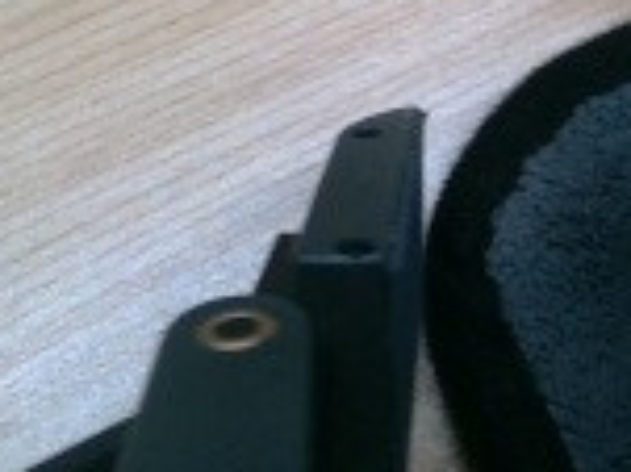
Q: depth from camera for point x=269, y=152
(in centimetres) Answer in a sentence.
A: I'd estimate 12.1 cm.
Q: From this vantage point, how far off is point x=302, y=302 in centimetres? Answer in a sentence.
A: Its depth is about 7.4 cm.
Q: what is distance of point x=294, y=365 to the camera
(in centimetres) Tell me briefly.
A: Estimated at 6.6 cm.
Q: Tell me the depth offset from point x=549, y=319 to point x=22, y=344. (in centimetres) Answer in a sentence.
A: Point x=22, y=344 is farther by 2.1 cm.
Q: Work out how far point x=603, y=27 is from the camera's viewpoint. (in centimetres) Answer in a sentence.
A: I'd say 12.4 cm.
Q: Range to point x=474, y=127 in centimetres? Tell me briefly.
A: Close to 11.0 cm.
